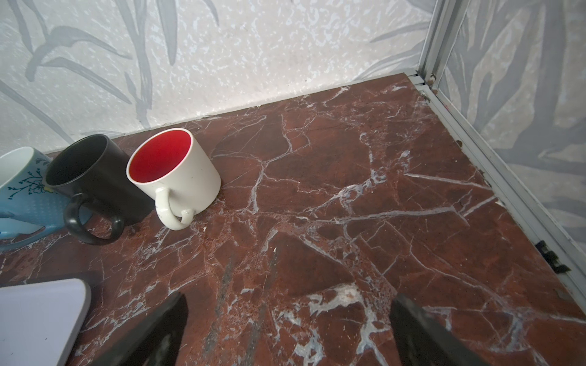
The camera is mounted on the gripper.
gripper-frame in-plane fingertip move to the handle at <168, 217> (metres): left: 0.126; down: 0.044
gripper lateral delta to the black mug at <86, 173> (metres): left: 0.221
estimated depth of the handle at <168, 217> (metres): 0.225
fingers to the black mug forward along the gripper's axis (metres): 0.153
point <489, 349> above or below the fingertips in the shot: below
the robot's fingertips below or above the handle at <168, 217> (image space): below
